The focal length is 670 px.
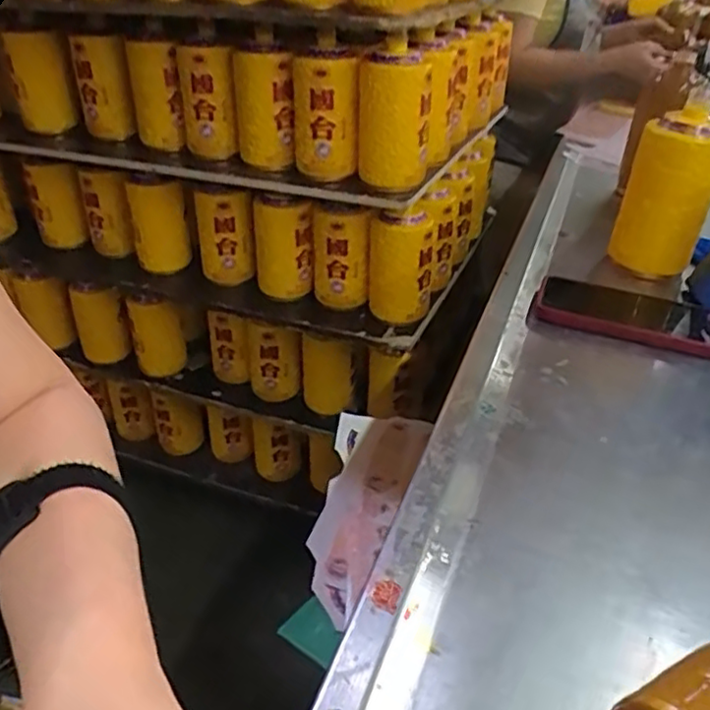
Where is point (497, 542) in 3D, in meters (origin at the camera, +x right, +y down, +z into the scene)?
(0.087, 0.115, 0.412)

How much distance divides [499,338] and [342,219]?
385mm

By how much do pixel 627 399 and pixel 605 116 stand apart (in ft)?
3.174

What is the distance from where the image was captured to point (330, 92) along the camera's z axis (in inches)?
32.41

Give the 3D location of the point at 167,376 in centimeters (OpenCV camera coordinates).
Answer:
(-33.3, 3.8, 119.2)

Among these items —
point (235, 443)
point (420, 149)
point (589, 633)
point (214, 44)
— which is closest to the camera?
point (589, 633)

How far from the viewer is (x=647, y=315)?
730 mm

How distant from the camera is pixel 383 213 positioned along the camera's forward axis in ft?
2.893

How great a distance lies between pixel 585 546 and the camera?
1.350 feet

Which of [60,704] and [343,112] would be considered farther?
[343,112]

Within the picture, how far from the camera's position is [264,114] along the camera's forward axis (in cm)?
90.0

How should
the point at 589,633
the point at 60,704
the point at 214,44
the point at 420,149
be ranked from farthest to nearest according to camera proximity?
the point at 214,44 → the point at 420,149 → the point at 589,633 → the point at 60,704

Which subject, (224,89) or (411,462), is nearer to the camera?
(411,462)

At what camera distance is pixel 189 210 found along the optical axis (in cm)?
105.7

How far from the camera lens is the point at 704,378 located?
0.585 m

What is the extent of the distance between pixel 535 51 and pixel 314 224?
26.72 inches

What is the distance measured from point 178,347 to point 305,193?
436 millimetres

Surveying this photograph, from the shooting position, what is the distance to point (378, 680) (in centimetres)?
32.9

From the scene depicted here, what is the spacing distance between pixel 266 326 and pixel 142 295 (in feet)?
0.753

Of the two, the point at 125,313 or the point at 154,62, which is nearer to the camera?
the point at 154,62

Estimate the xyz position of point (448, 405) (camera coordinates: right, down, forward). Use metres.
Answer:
(0.071, 0.038, 0.507)

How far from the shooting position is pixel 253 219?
0.994 m

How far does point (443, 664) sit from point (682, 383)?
35.8 centimetres
